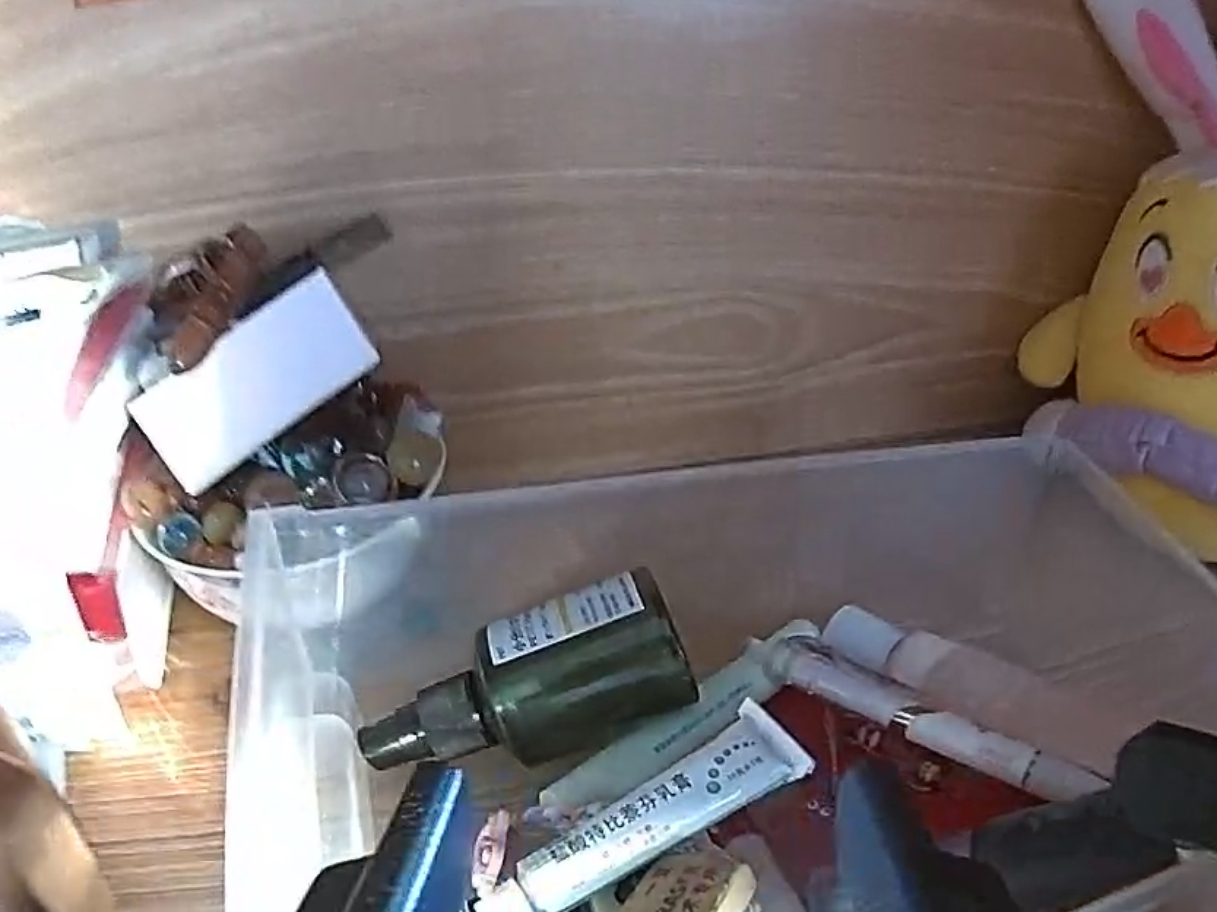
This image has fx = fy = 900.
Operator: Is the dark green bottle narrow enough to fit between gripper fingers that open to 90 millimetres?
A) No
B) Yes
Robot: B)
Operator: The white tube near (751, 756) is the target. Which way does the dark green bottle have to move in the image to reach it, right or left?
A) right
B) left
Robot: A)
